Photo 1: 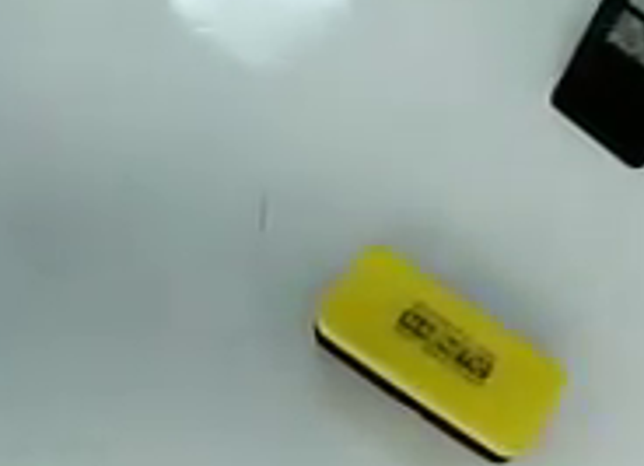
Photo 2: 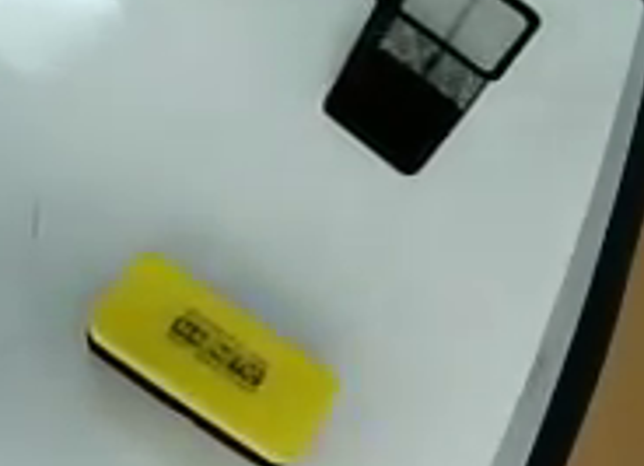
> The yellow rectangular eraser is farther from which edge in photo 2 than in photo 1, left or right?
right
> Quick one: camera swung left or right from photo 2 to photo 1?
left
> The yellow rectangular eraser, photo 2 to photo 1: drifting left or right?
right
